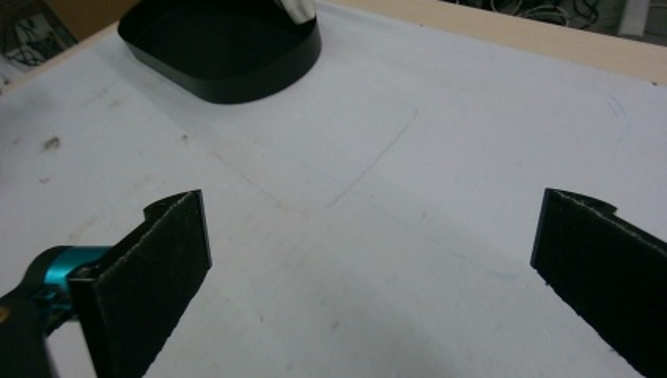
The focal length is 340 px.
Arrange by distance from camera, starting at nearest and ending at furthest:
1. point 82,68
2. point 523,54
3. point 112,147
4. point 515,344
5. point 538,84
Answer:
1. point 515,344
2. point 538,84
3. point 523,54
4. point 112,147
5. point 82,68

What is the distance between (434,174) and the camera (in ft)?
0.781

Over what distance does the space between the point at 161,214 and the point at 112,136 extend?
1.061 ft

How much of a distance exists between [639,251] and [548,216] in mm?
24

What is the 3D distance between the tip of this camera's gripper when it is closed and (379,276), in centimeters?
10.2

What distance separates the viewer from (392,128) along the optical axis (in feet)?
0.894

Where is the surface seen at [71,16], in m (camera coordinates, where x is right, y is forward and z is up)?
(-1.142, 1.480, 0.749)

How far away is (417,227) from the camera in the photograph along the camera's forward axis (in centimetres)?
21.6

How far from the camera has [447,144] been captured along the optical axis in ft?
0.828

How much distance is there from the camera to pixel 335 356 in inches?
7.10

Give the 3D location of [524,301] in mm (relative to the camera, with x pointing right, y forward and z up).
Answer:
(101, 179, -60)

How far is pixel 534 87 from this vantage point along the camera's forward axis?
271 millimetres

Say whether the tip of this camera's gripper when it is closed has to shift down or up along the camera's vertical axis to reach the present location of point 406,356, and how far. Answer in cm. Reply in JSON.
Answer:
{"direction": "down", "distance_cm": 7.9}

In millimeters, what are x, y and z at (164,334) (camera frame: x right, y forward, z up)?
(-36, 71, -31)

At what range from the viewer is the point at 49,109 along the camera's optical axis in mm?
393

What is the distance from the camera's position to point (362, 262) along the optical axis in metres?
0.209

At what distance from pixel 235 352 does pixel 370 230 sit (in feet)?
0.349

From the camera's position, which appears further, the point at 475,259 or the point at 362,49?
the point at 362,49

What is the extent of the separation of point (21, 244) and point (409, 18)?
43.8 centimetres

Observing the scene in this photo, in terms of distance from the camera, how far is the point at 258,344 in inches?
7.53

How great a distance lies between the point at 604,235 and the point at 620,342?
0.85 inches

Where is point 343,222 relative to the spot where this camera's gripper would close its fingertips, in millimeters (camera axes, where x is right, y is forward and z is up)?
(-2, 116, -16)

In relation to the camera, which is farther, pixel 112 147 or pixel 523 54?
pixel 112 147

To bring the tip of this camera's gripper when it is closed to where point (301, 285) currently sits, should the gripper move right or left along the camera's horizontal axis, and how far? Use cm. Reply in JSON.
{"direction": "left", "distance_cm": 2.8}

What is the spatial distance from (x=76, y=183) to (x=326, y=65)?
256 mm

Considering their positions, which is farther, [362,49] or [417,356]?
[362,49]

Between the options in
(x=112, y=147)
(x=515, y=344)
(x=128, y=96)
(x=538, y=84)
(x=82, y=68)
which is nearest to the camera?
(x=515, y=344)
